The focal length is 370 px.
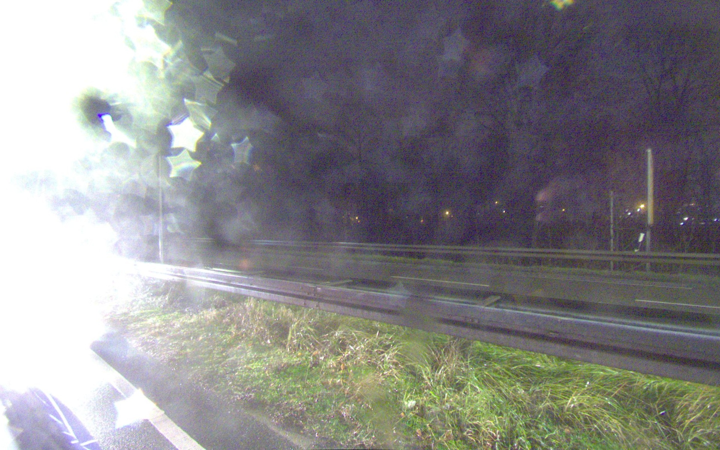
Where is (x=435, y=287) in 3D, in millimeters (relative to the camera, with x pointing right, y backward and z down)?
(1920, -8890, 1472)

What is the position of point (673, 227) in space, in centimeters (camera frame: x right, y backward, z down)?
(1208, -1415, 12)

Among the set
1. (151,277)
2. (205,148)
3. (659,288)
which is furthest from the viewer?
(205,148)

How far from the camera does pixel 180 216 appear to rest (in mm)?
58716

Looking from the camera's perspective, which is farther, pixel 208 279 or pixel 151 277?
pixel 151 277

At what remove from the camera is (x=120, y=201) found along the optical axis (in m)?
49.9

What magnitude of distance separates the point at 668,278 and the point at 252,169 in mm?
43709

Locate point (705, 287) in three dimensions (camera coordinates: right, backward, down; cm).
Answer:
(896, -955, 158)

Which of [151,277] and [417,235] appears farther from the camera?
[417,235]

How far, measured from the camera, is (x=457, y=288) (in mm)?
8942

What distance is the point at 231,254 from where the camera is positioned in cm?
2446

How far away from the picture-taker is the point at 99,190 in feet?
238

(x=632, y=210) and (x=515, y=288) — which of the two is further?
(x=632, y=210)

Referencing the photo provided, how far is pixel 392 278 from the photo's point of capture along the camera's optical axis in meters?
11.1

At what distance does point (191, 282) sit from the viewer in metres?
6.55

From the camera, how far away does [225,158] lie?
60.4 meters

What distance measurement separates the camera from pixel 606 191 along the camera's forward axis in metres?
12.5

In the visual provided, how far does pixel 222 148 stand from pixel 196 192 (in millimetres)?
31163

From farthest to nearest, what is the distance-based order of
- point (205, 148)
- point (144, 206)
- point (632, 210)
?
point (205, 148) > point (144, 206) > point (632, 210)

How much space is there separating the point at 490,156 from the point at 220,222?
78.9 feet

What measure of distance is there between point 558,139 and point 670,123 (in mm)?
23463

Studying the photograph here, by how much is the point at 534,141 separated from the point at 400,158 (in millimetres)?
16731

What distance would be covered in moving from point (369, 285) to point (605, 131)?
1923 centimetres
